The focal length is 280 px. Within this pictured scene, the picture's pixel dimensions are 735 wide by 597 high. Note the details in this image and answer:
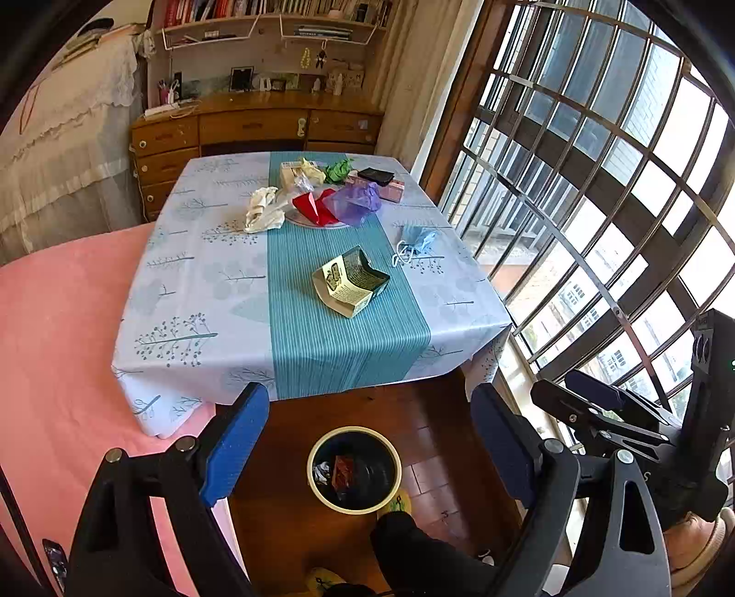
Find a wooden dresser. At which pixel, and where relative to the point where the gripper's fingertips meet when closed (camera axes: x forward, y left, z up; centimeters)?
(252, 129), offset (83.9, 49.2, 82.1)

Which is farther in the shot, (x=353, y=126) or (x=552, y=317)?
(x=353, y=126)

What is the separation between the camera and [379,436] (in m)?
0.696

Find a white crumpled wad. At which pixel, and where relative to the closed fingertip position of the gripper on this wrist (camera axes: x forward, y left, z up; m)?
[263,211], offset (0.335, 0.184, 0.213)

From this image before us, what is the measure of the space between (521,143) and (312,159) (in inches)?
27.88

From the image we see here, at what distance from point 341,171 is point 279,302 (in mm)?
402

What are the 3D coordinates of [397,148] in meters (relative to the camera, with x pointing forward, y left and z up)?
(1.025, -0.130, 0.670)

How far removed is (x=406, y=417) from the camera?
996 millimetres

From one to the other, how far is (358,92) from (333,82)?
0.158 m

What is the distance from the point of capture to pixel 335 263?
396mm

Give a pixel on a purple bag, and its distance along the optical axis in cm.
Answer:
(355, 202), 50.2 cm

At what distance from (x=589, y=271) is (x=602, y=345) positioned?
211mm

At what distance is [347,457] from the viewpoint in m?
0.817

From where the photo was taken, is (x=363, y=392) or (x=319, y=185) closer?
(x=319, y=185)

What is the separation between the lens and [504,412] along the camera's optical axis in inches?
3.46

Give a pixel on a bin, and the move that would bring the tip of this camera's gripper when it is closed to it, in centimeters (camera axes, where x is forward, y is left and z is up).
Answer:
(312, 459), offset (49.3, 13.3, -33.6)

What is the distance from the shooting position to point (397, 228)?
572mm

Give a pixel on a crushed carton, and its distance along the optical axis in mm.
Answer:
(351, 287), 416 mm

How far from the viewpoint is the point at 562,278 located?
69.7cm

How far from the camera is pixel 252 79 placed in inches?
41.48

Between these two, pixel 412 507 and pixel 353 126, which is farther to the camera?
pixel 353 126

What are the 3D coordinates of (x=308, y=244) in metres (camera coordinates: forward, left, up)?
(0.483, 0.102, 0.117)

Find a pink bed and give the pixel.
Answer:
(59, 345)
